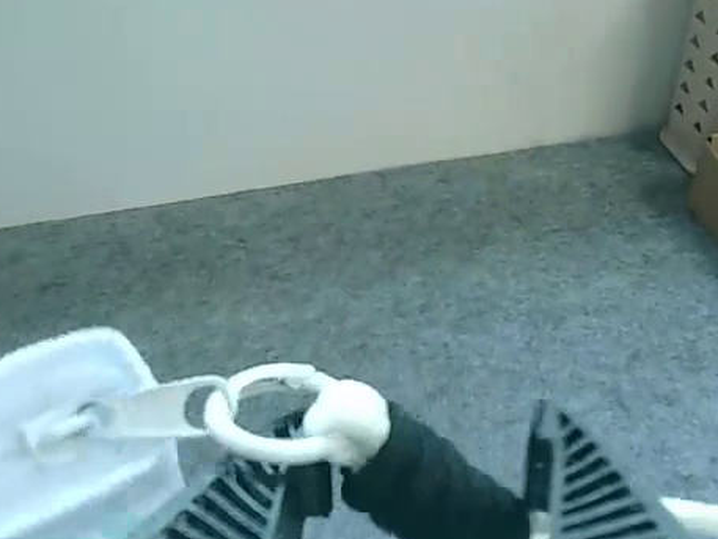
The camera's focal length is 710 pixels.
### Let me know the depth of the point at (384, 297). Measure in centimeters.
Roughly 42.0 cm from the viewpoint.

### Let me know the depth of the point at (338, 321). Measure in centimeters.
Roughly 40.7 cm from the viewpoint.

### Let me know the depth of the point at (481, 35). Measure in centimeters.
Roughly 48.7 cm from the viewpoint.

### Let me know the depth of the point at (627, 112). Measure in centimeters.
Roughly 54.9 cm from the viewpoint.

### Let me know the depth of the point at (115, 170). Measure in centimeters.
Roughly 50.3 cm from the viewpoint.

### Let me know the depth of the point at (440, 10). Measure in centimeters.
Roughly 47.0 cm from the viewpoint.

